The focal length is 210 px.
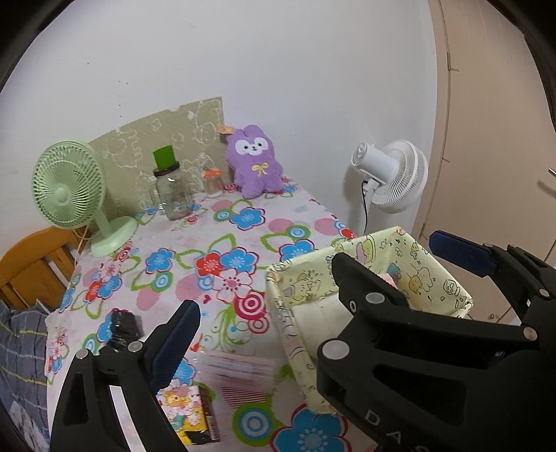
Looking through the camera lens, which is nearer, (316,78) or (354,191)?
(316,78)

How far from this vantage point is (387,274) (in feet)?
0.924

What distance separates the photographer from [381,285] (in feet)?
0.253

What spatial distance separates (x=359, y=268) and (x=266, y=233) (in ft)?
1.139

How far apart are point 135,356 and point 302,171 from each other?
75.1 cm

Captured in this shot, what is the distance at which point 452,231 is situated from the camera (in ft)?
2.920

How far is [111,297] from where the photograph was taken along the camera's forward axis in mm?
316

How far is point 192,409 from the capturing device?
16.5 centimetres

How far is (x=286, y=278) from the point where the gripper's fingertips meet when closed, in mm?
106

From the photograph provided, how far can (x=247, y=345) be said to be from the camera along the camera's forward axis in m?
0.253

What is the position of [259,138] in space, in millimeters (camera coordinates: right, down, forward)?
(-58, -294, 548)

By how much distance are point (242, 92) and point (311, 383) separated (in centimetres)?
67.0

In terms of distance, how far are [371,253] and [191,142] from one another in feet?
1.837

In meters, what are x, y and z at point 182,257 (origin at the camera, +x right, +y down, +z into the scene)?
(-0.193, 0.029, 0.393)

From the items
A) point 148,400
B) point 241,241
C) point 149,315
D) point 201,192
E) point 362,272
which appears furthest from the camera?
point 201,192

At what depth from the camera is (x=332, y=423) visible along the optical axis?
16.5cm

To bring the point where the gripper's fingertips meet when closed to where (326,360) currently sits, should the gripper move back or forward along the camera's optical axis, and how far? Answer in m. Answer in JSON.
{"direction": "back", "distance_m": 0.079}

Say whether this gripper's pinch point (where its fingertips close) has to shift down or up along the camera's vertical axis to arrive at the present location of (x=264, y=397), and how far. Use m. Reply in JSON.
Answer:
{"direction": "down", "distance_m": 0.141}

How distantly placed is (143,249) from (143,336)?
235mm

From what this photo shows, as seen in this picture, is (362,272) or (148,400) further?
(362,272)

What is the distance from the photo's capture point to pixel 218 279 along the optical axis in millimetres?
345

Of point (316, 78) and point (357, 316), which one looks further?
point (316, 78)

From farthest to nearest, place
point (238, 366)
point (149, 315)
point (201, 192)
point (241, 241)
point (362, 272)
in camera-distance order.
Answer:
1. point (201, 192)
2. point (241, 241)
3. point (149, 315)
4. point (238, 366)
5. point (362, 272)

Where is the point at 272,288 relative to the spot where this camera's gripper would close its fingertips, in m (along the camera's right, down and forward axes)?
(-0.008, 0.009, 0.071)

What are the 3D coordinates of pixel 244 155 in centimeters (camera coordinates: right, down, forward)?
(-9.4, -22.9, 52.4)

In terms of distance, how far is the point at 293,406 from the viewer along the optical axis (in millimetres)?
186

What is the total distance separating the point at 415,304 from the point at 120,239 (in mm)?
644
